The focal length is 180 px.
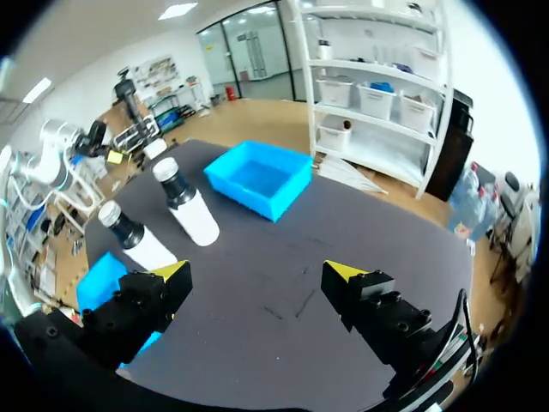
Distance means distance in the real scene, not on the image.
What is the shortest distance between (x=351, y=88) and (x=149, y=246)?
65.65 inches

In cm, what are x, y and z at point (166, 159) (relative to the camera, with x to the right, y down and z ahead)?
(-16.1, -6.9, 26.5)

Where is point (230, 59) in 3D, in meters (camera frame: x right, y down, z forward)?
(-0.841, -3.503, 3.445)

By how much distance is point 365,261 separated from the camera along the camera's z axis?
288 millimetres

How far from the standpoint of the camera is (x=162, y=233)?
16.61 inches

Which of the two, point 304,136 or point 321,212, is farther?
point 304,136

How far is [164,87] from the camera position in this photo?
3360 millimetres

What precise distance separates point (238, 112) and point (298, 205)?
3413 mm

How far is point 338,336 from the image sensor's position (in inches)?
8.26

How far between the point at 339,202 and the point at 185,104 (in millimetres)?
4836

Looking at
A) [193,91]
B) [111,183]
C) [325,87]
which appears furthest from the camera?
[193,91]

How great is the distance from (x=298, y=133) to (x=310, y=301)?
7.453 ft

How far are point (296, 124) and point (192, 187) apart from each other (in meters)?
2.45

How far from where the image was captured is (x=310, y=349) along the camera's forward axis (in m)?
0.20

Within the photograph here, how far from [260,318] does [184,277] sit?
22.0 cm

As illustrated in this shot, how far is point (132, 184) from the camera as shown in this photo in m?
0.64

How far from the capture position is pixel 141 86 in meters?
2.88

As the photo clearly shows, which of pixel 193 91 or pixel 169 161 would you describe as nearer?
pixel 169 161

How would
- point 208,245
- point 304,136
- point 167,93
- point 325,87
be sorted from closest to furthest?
point 208,245 < point 325,87 < point 304,136 < point 167,93

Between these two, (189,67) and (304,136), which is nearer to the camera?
(304,136)

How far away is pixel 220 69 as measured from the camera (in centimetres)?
381.0

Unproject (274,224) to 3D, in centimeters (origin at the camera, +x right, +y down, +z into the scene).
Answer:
(2.1, 5.1, 38.7)

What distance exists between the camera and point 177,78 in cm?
350.7
